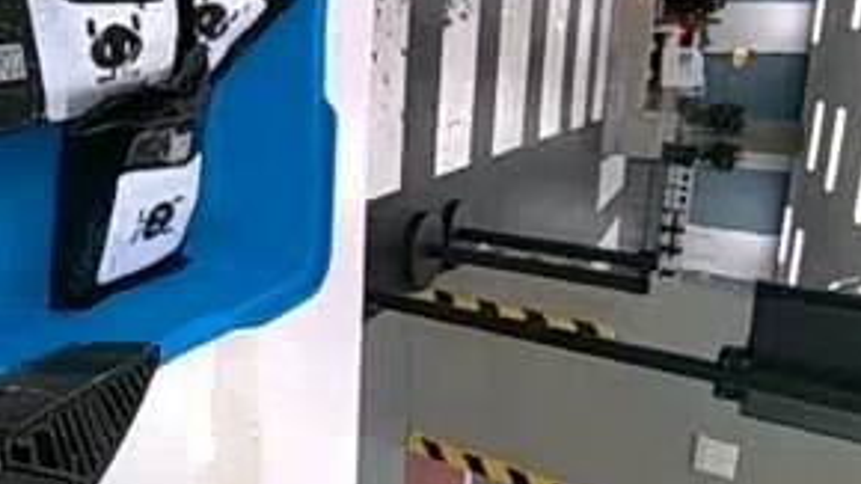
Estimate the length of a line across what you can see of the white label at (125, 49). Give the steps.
Real size ≈ 6.1 cm
Endpoints: (40, 55), (174, 46)
Size in pixels = √((174 - 40)² + (55 - 46)²) = 134 px
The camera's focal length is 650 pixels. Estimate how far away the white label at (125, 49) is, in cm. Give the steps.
Distance = focal length × real size / size in pixels = 650 × 6.1 / 134 = 29.6 cm
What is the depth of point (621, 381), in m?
2.29
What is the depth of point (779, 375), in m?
1.40
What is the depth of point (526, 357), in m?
2.45
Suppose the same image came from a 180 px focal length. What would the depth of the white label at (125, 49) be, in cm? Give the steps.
Distance = focal length × real size / size in pixels = 180 × 6.1 / 134 = 8.2 cm
